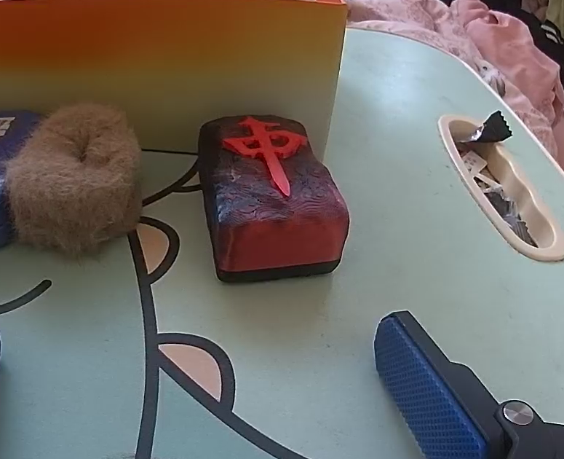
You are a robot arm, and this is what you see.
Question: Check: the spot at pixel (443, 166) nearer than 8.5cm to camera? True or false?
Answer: False

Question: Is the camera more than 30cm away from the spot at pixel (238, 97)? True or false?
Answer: False

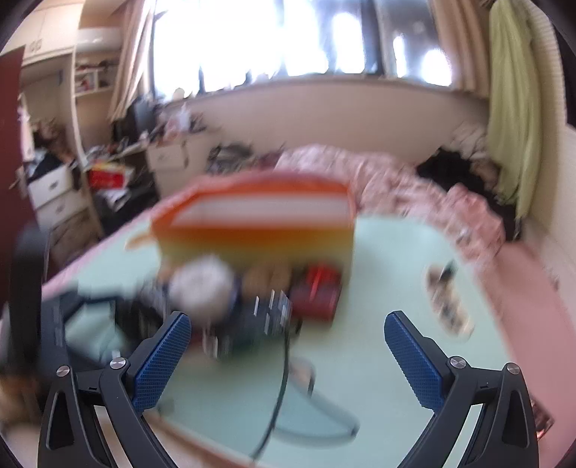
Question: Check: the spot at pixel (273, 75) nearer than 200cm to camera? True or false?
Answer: True

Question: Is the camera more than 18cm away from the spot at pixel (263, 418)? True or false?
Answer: False

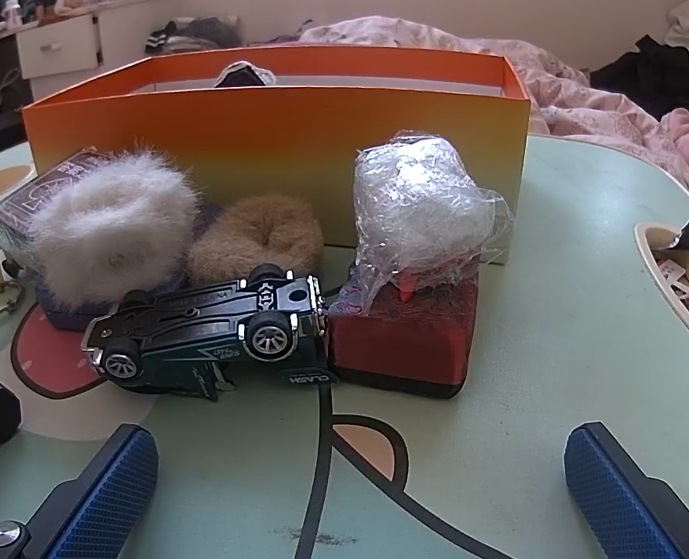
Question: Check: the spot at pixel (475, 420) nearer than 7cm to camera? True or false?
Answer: False

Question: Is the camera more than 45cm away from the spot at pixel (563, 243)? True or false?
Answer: False

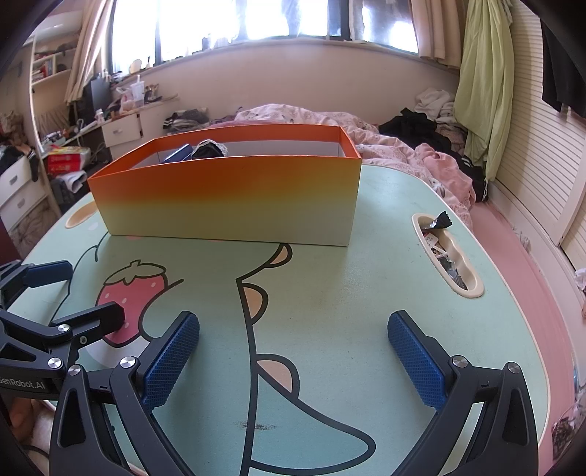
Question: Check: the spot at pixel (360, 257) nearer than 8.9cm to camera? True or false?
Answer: False

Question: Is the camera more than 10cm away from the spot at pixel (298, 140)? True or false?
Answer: True

